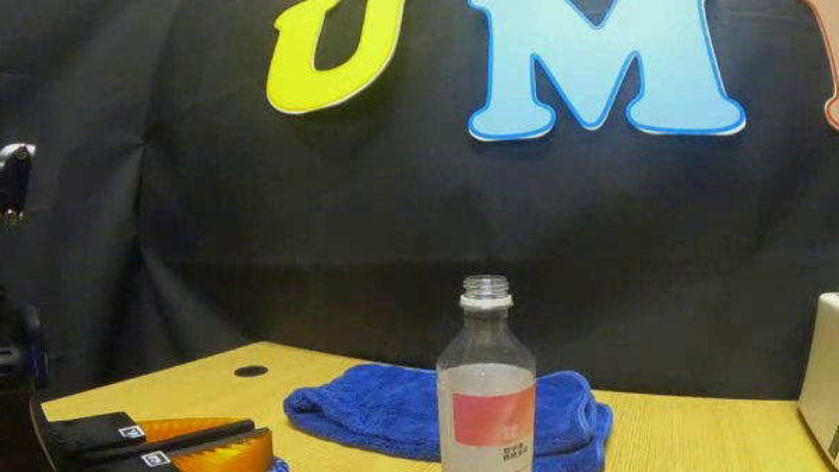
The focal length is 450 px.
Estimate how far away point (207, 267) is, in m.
0.77
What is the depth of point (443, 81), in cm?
54.5
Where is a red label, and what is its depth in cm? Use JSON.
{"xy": [493, 418], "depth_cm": 23.0}
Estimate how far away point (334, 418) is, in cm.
42.7
